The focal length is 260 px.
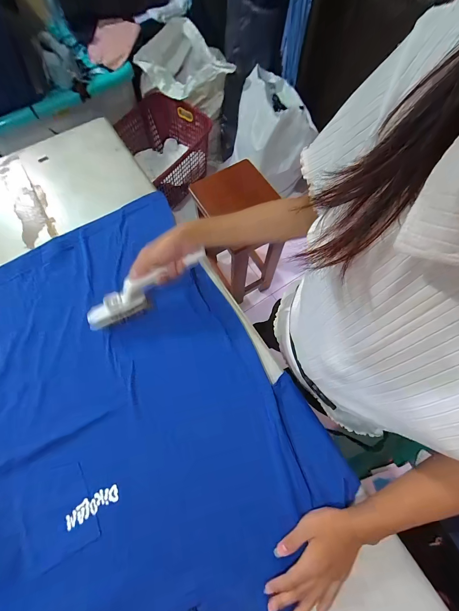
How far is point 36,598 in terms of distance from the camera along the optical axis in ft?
1.07

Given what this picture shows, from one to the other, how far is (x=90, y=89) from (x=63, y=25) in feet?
1.41

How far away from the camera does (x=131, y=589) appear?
0.34 m

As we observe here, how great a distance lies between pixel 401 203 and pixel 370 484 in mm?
778

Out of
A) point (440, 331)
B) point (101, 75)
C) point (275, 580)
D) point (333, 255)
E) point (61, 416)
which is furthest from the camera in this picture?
point (101, 75)

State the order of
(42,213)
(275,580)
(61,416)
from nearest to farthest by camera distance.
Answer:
(275,580), (61,416), (42,213)

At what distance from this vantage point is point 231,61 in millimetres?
1217

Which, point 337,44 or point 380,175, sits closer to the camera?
point 380,175

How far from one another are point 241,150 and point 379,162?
1.43m

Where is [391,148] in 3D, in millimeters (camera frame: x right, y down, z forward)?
(108, -105, 171)

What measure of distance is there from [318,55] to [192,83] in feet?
1.84

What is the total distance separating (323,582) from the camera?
0.32 m

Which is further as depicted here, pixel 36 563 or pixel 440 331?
pixel 36 563

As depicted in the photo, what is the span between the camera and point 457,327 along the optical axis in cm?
16.5

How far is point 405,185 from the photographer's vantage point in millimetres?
172

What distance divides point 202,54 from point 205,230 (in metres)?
1.38

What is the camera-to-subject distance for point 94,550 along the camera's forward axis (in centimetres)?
35.2

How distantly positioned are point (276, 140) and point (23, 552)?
1396 millimetres

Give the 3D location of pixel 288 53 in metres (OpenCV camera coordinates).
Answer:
(0.260, -1.114, 1.130)

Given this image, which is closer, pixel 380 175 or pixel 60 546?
pixel 380 175

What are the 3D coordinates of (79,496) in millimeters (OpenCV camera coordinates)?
(-216, 274, 368)

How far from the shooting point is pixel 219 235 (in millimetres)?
397

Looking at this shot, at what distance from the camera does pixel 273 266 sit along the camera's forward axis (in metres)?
1.16
